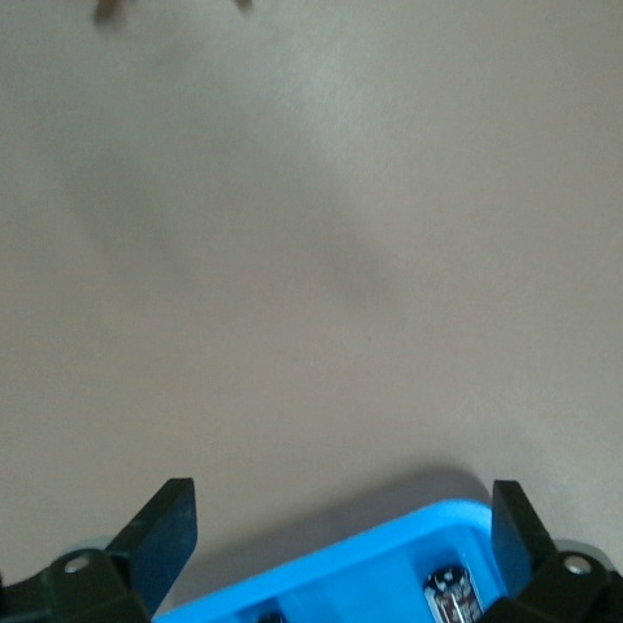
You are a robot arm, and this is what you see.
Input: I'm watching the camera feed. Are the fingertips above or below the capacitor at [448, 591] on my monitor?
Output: above
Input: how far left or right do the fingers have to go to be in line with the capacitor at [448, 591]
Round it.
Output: right: 5 cm
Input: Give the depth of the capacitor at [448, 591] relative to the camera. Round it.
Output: 29 cm
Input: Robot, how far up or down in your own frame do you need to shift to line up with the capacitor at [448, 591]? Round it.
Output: down: 11 cm
